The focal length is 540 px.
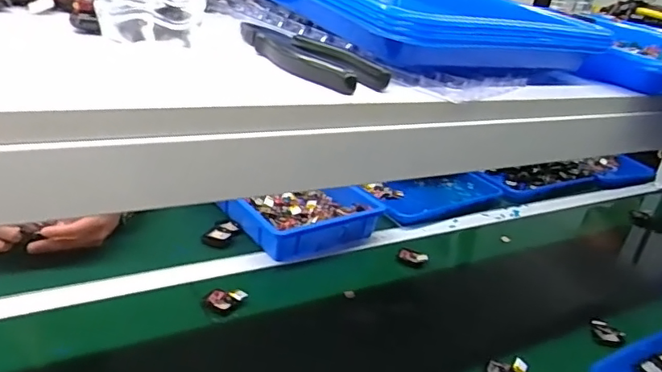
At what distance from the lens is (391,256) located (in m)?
0.962

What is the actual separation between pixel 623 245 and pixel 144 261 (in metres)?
1.367

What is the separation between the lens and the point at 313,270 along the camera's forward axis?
35.52 inches

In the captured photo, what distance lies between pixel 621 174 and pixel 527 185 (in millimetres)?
356

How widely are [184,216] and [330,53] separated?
24.53 inches

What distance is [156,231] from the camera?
90.7 cm

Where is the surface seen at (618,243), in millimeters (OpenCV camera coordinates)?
(848, 170, 1591)

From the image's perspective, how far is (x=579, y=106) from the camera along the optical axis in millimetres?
443

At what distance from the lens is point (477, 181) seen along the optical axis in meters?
1.290

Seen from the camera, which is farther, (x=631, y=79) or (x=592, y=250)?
(x=592, y=250)

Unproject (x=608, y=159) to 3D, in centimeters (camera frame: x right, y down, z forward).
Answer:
(80.2, -7.8, 156.3)

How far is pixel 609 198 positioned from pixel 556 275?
1.042ft

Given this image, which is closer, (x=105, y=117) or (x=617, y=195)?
(x=105, y=117)

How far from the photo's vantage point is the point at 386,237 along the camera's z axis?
1.013 metres

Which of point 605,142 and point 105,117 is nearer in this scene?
point 105,117

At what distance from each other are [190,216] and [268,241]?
15.9cm

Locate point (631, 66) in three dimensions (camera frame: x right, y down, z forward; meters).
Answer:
(0.268, -0.106, 0.481)

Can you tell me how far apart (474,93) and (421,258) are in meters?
0.587

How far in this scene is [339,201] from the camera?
42.01 inches

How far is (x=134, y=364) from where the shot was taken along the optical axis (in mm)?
1071

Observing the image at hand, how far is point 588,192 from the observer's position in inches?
52.95

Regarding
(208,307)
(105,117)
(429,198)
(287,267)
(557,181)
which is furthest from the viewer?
(557,181)

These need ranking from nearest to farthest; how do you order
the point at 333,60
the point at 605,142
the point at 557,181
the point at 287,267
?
the point at 333,60 < the point at 605,142 < the point at 287,267 < the point at 557,181
